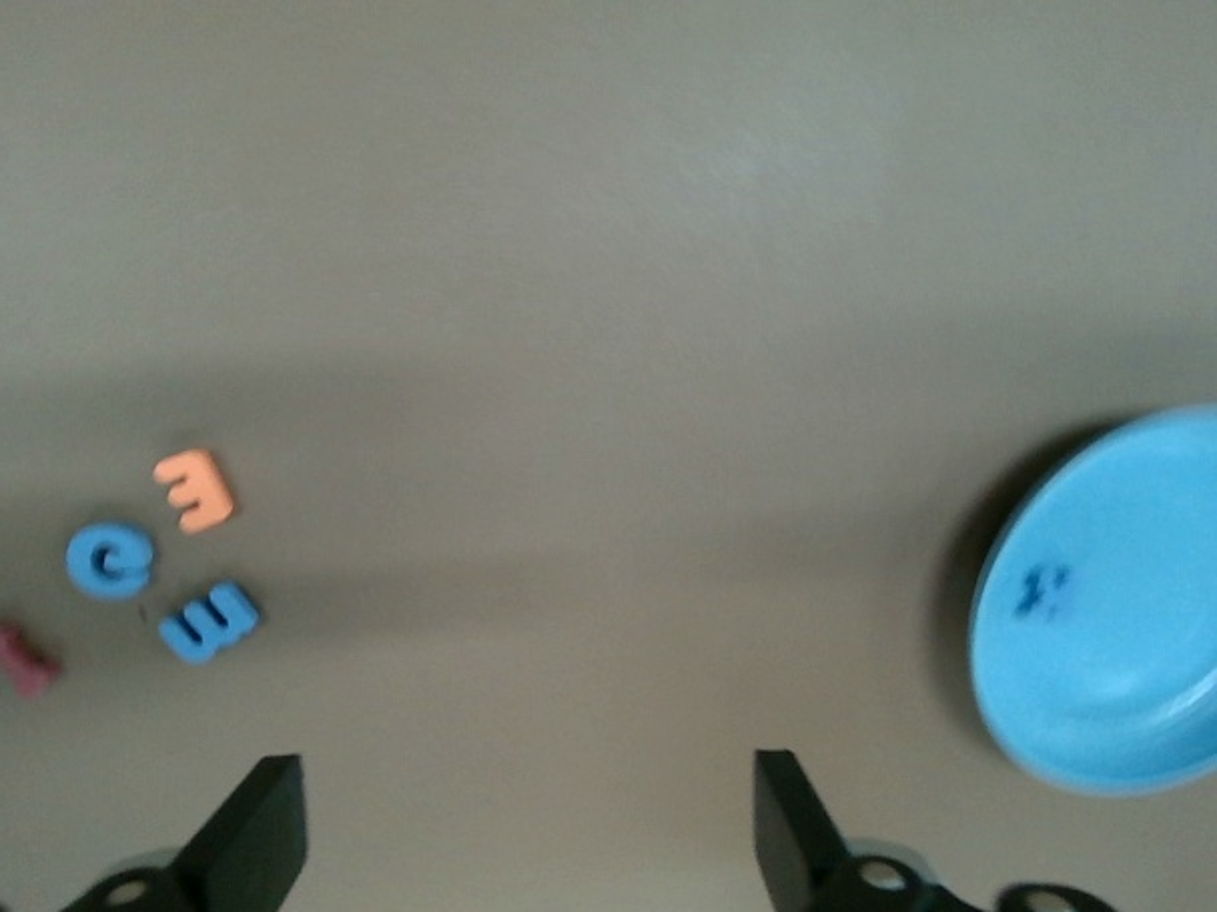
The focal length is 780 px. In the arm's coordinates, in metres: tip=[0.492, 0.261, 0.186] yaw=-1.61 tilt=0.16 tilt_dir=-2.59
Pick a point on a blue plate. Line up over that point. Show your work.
Blue plate: at (1093, 616)
Going straight down, the gripper lands at: (512, 513)
Error right in the picture: about 0.295 m
Error up in the picture: about -0.066 m
Picture right, in the arm's axes = (cos(yaw), sin(yaw)) = (cos(-1.61), sin(-1.61)) = (-0.039, -0.999)
Picture up, in the arm's axes = (-sin(yaw), cos(yaw)) = (0.999, -0.039)
Move = error right * picture right + error up * picture up = 0.295 * (-0.039, -0.999) + (-0.066) * (0.999, -0.039) = (-0.077, -0.292) m
Target = tip + move = (0.492, 0.261) + (-0.077, -0.292) = (0.415, -0.031) m
Distance to move = sqrt((-0.077)^2 + (-0.292)^2) = 0.302 m
Lined up before moving (within 0.02 m)? 0.302 >= 0.02, so no
